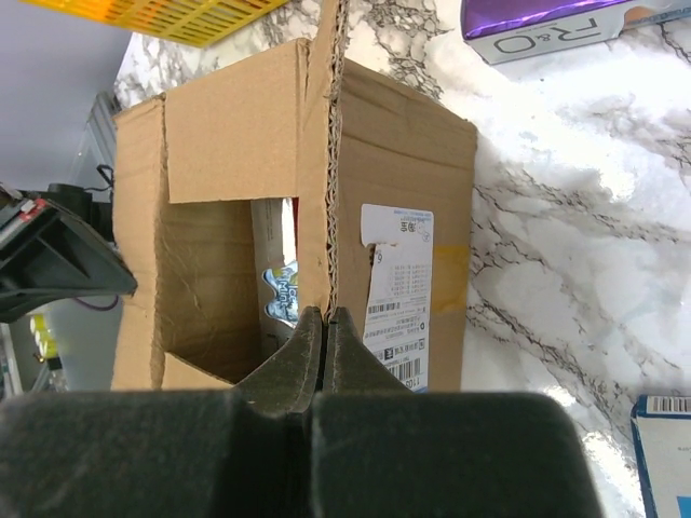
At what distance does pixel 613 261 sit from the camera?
0.267m

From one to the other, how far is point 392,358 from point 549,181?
167 millimetres

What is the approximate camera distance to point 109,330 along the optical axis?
2.411 ft

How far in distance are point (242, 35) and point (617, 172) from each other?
1.443ft

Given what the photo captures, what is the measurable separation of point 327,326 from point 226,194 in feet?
0.470

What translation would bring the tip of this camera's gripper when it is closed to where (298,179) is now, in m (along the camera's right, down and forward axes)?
(-0.016, -0.056, 0.042)

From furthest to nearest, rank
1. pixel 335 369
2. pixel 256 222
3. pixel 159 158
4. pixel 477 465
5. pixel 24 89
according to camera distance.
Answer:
pixel 24 89
pixel 256 222
pixel 159 158
pixel 335 369
pixel 477 465

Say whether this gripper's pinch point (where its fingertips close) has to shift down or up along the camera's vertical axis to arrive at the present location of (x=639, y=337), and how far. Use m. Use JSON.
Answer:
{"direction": "down", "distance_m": 0.027}

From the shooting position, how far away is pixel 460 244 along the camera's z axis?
0.308 m

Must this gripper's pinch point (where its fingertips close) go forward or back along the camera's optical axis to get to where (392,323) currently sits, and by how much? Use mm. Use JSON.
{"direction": "forward", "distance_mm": 84}

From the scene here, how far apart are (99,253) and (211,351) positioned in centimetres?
11.4

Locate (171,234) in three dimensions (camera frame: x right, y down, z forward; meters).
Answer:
(-0.125, -0.019, 0.298)

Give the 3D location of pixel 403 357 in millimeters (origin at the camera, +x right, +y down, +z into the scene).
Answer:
(32, 56, 246)

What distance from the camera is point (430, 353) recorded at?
275mm

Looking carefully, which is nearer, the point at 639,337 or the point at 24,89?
the point at 639,337

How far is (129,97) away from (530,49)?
0.664 metres

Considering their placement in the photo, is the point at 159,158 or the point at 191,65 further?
the point at 191,65

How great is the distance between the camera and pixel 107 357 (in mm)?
743

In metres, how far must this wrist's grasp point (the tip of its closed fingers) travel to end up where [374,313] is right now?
0.071

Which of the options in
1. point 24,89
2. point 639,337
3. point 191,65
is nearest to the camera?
point 639,337

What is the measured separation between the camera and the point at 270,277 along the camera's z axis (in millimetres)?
330

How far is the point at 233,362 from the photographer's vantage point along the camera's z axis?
341 mm

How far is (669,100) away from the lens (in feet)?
0.812

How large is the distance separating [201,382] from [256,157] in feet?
0.461

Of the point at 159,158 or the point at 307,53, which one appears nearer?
the point at 307,53

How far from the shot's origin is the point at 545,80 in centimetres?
29.1

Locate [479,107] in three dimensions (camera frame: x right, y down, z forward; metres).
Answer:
(0.100, -0.117, 0.321)
